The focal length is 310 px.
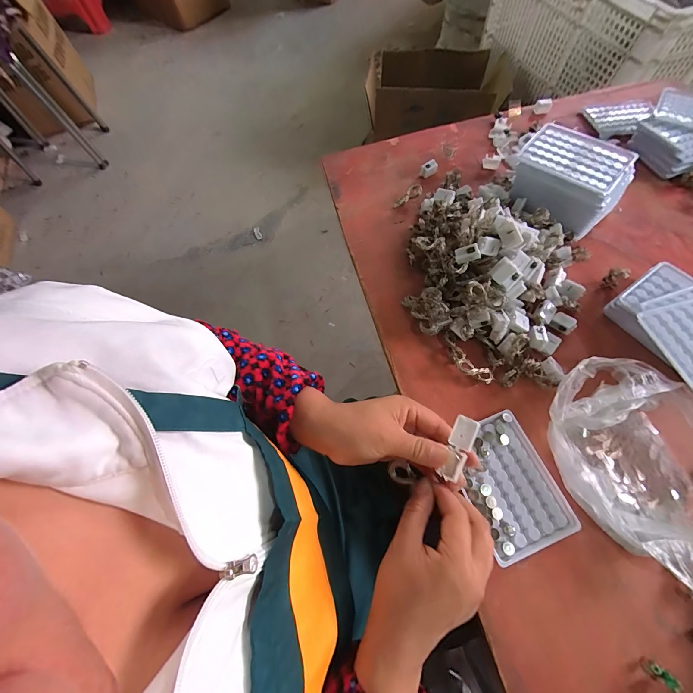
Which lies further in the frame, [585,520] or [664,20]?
[664,20]

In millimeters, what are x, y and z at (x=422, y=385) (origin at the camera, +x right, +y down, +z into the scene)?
(95, 49, 390)

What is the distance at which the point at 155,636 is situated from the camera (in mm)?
184

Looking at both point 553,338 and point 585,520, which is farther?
point 553,338

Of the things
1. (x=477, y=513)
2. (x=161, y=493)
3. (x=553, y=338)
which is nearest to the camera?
(x=161, y=493)

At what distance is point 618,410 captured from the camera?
316 millimetres

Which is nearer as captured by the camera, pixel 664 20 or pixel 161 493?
pixel 161 493

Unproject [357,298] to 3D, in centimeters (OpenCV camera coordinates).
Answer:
(3.6, -16.4, 106.5)

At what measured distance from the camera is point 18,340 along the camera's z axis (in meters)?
0.178

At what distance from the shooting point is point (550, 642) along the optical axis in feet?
0.933

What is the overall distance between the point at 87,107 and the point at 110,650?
1856 millimetres

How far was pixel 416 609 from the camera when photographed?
22.8 cm

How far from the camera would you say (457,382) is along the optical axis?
0.389 metres

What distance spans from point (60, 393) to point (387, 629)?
0.269 meters

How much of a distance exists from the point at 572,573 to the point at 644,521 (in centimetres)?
8.7

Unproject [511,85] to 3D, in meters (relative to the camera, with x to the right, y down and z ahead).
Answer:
(0.592, -0.933, 1.128)

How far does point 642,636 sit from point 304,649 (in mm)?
309

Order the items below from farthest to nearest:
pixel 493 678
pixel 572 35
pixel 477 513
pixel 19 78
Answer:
pixel 19 78, pixel 572 35, pixel 493 678, pixel 477 513

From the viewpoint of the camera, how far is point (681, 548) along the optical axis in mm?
282

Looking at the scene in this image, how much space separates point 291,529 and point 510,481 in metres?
0.238

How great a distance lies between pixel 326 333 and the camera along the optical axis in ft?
3.368

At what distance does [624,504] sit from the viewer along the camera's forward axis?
32.3 centimetres

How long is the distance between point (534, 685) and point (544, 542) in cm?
11.3
